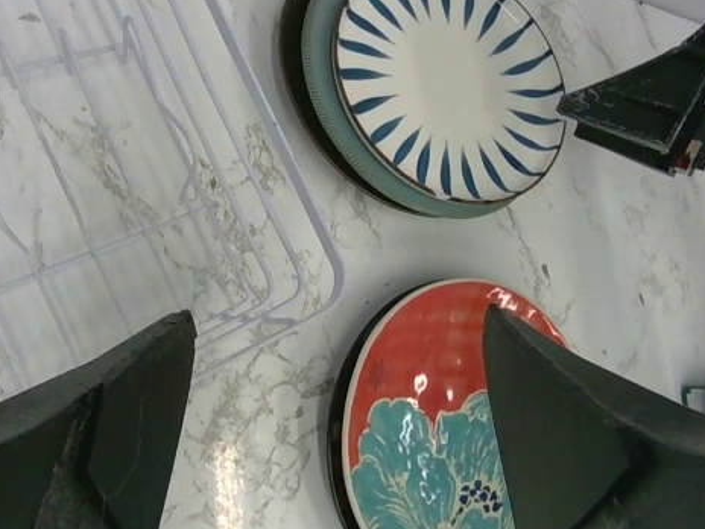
Find the distance between the black-rimmed plate located at (344, 447) and the camera. Measure in mm. Number only.
Answer:
360
Estimate the distance that separates the black-rimmed plate located at (344, 447) and the spot at pixel (493, 394). Measure in mm. Number only.
Answer:
239
The grey-teal plate located at (319, 50) or the spot at pixel (474, 265), which one's closer?
Answer:
grey-teal plate located at (319, 50)
Range to the spot at pixel (350, 181) in mm? Number only.
Answer:
403
Is the spot at pixel (319, 96) less than 500 mm out from the lens?
Answer:
yes
